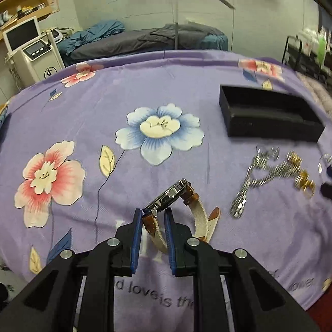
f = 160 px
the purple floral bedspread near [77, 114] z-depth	30 cm
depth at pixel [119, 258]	6 cm
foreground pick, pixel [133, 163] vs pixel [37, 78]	pixel [133, 163]
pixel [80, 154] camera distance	23 cm
